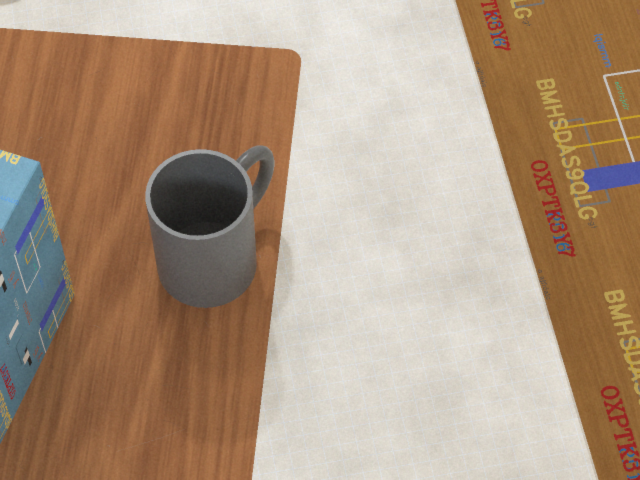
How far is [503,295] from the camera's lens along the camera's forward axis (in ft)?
3.558

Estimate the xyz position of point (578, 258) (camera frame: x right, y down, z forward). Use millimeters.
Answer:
(344, 25, 2132)

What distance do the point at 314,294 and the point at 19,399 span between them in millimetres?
207

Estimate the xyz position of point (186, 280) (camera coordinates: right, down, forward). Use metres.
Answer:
(-0.087, 0.026, 1.050)

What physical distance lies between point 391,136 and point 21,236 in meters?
0.312

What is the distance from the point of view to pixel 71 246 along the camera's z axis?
110.3 cm

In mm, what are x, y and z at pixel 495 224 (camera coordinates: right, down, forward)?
(122, -11, 1113)

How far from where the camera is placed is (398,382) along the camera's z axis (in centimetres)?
105.1

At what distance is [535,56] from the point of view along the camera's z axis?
2.303m

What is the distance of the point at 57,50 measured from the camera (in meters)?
1.189

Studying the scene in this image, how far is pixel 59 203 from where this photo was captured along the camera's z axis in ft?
3.676

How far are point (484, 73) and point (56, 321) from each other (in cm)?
132.4

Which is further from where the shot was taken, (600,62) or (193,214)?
(600,62)

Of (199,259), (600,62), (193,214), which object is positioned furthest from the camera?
(600,62)

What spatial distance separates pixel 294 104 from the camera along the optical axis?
1.164m

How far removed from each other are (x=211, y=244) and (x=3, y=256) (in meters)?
0.139

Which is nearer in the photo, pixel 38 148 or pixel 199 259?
pixel 199 259

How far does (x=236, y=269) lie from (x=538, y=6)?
140.0 cm

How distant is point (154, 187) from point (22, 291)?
111 millimetres

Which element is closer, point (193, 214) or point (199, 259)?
point (199, 259)

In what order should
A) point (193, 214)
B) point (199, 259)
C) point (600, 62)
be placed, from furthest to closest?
1. point (600, 62)
2. point (193, 214)
3. point (199, 259)

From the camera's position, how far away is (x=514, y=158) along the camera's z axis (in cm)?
221.3

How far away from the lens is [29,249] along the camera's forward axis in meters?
0.971
